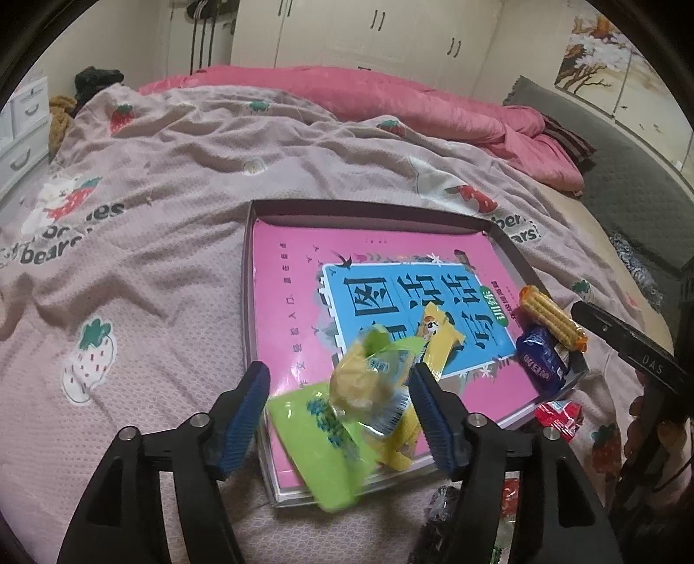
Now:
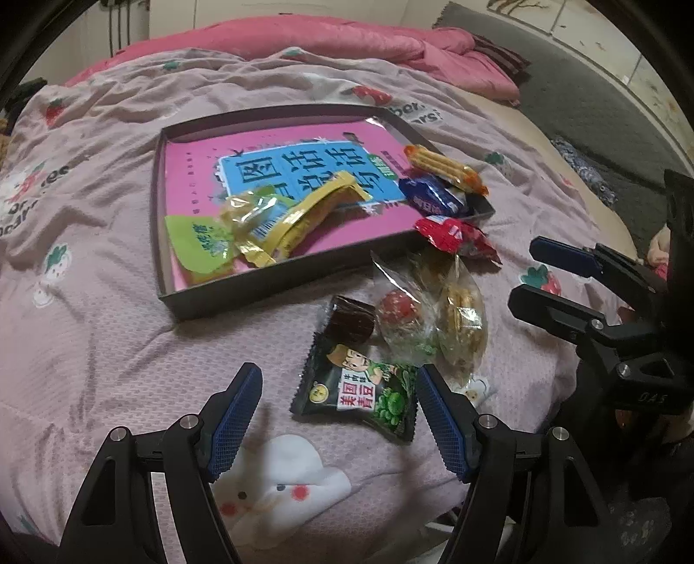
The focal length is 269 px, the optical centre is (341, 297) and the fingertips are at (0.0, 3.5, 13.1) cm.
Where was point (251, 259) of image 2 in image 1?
[375, 456]
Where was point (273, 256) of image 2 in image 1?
[401, 450]
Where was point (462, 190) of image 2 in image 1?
[567, 348]
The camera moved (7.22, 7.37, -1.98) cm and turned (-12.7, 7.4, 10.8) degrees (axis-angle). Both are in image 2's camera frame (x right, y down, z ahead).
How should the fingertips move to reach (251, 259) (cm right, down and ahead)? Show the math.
Same point in image 1: (375, 456)
Lens distortion: too large to triangulate
Depth by eye ≈ 17.4 cm
Right of the camera ≈ -6.1 cm
Down from the camera ≈ -2.6 cm
From the fingertips = (right, down, depth) − fingertips = (-6.1, -2.6, 17.4) − (0.0, 3.5, 13.1) = (-6.1, -6.1, 4.3) cm
Between the fingers? no
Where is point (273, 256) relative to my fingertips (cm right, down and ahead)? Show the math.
Same point in image 1: (401, 450)
Lens distortion: too large to triangulate
Depth by eye ≈ 17.3 cm
Right of the camera = (x − centre x) × depth / focal length = (273 − 341) × 17.3 / 269 = -4.4 cm
Down from the camera = (y − centre y) × depth / focal length = (256 − 297) × 17.3 / 269 = -2.6 cm
From the fingertips = (right, down, depth) − fingertips = (-4.4, -2.6, 17.3) − (0.0, 3.5, 13.1) = (-4.4, -6.1, 4.2) cm
Between the fingers? no
